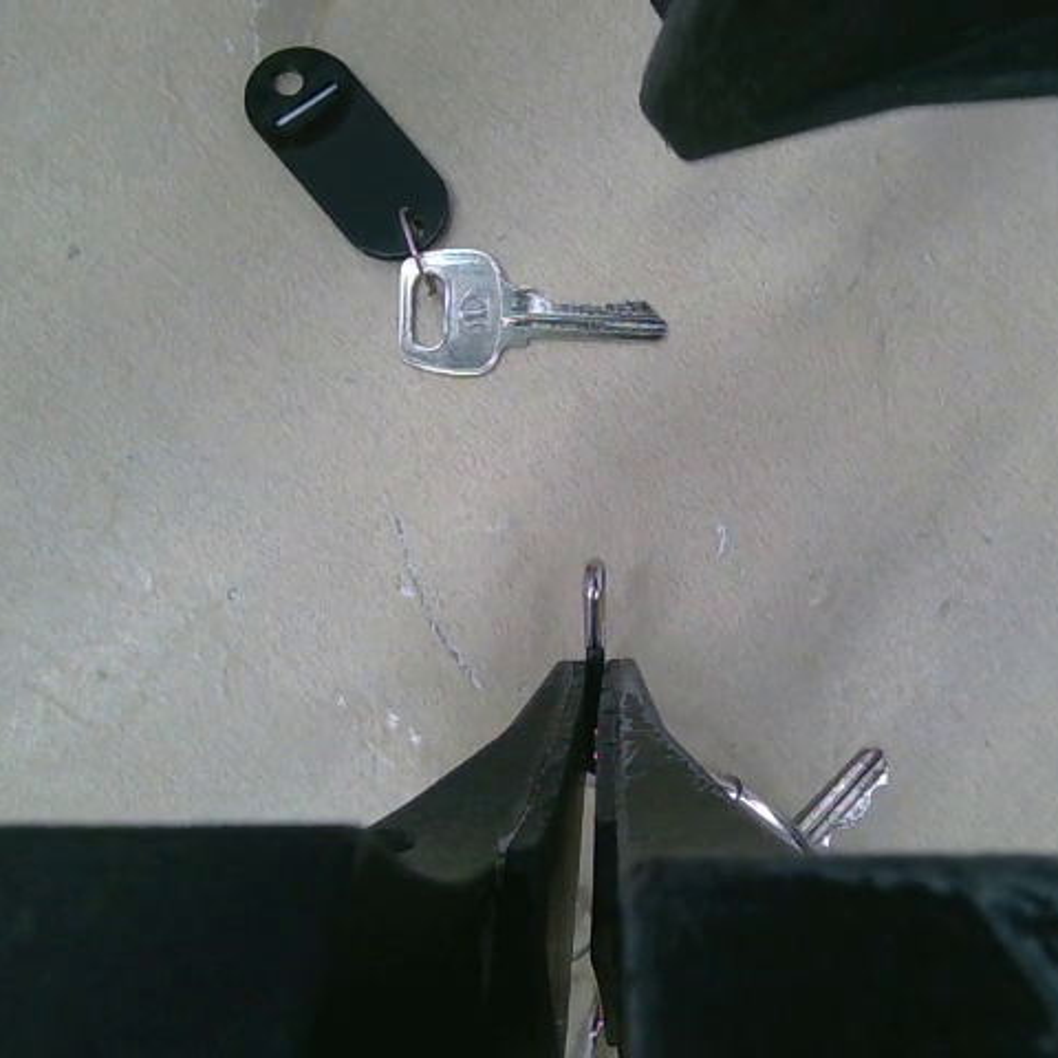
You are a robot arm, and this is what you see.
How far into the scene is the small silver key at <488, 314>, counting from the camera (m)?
Seen from the camera, the small silver key at <488, 314> lies at a depth of 0.17 m.
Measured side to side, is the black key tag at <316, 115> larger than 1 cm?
yes
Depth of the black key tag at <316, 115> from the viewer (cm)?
In camera coordinates, the black key tag at <316, 115> has a depth of 17 cm.
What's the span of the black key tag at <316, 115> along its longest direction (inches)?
The estimated length of the black key tag at <316, 115> is 2 in.
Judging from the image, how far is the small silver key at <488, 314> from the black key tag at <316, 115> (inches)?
The small silver key at <488, 314> and the black key tag at <316, 115> are 2 in apart.
